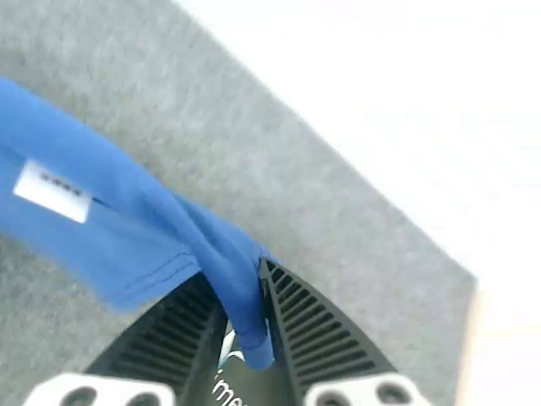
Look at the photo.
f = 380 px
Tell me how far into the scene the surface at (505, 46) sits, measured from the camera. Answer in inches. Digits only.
14.3
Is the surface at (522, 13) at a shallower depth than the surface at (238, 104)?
Yep
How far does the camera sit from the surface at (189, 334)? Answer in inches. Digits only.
3.7
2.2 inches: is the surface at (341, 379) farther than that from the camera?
Yep
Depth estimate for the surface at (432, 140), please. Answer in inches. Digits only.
18.6
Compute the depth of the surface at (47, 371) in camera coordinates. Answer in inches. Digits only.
11.6
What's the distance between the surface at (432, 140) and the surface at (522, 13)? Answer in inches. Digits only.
6.5
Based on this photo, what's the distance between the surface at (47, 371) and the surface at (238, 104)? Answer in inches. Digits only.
12.7
